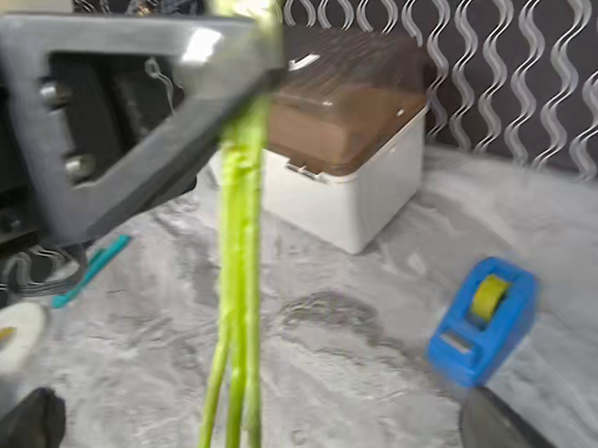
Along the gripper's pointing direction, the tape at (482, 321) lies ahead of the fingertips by 23.4 centimeters.
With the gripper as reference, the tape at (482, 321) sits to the right.
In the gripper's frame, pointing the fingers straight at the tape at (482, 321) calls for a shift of 20.9 centimeters to the right and 20.0 centimeters down.
